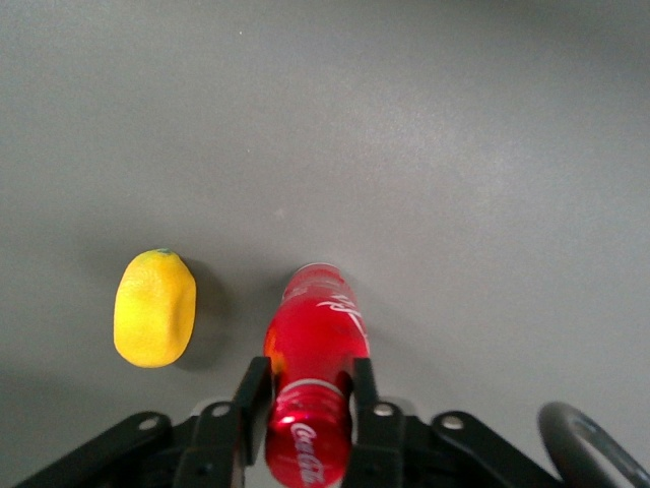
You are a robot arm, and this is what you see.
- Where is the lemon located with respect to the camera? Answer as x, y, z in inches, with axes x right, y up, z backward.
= -4.1, -1.1, -9.2
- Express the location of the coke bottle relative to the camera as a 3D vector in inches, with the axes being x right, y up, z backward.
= -0.2, -1.5, -6.0
